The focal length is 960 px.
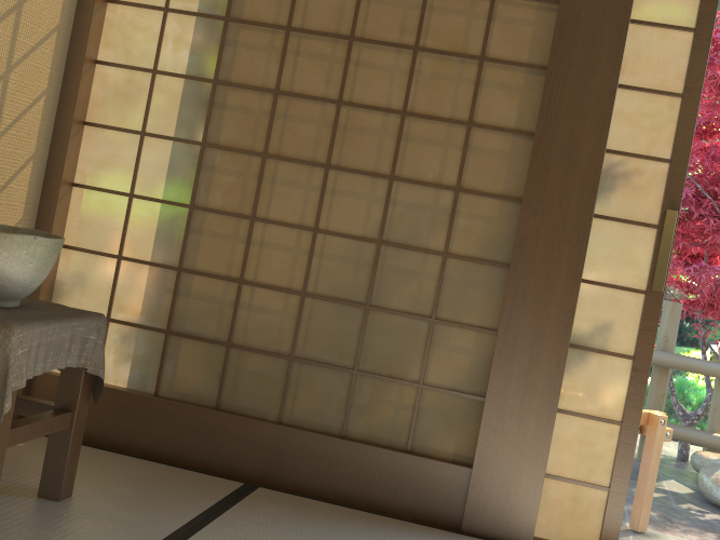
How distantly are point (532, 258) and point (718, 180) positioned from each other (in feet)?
11.8

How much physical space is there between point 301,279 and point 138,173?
0.79m

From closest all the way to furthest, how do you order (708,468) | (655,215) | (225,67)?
(655,215), (225,67), (708,468)

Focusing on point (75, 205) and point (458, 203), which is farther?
point (75, 205)

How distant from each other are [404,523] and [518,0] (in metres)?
1.96

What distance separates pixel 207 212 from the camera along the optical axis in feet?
12.4

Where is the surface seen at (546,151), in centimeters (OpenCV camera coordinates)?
(67, -43, 341)

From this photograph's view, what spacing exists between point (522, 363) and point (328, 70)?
4.38 feet

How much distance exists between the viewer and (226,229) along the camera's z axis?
377cm

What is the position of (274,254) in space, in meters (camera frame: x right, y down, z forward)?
(-0.33, -0.06, 3.73)

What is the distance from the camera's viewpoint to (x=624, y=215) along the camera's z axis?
3.55 metres

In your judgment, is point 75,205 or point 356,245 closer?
point 356,245

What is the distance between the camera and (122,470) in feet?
11.5

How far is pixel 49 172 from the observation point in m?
3.82

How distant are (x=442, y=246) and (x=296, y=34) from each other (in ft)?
3.29

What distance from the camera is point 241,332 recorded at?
12.3ft

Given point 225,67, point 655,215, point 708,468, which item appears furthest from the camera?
point 708,468

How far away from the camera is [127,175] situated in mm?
3853

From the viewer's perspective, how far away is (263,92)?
3.73 metres

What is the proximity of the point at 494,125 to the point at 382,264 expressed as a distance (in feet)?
2.20

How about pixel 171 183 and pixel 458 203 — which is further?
pixel 171 183

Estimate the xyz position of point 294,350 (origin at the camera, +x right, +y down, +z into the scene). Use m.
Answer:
(-0.25, 0.31, 3.71)

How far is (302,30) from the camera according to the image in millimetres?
3692
